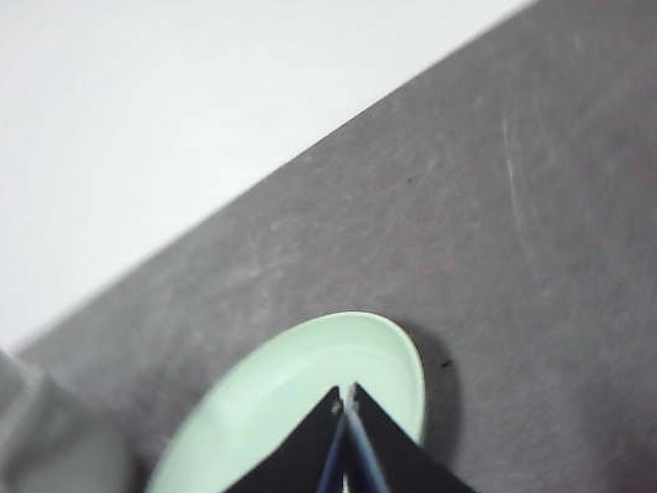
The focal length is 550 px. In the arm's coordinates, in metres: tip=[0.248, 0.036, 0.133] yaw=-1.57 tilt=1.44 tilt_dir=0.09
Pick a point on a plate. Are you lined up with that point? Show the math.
Plate: pixel (300, 393)
Going straight down, the gripper lands: below the image
Error right in the image ≈ -0.110 m
Error up in the image ≈ 0.179 m
Image right, in the arm's axes = (cos(yaw), sin(yaw)) = (cos(-1.57), sin(-1.57)) = (0.001, -1.000)
Image up, in the arm's axes = (-sin(yaw), cos(yaw)) = (1.000, 0.001)
Move = error right × image right + error up × image up = -0.110 × (0.001, -1.000) + 0.179 × (1.000, 0.001) = (0.179, 0.110) m
Target = tip + move = (0.248, 0.036) + (0.179, 0.110) = (0.427, 0.146) m
Length of the move = √(0.179² + 0.110²) = 0.210 m
Lined up (within 0.02 m)? 0.210 ≥ 0.02, so no
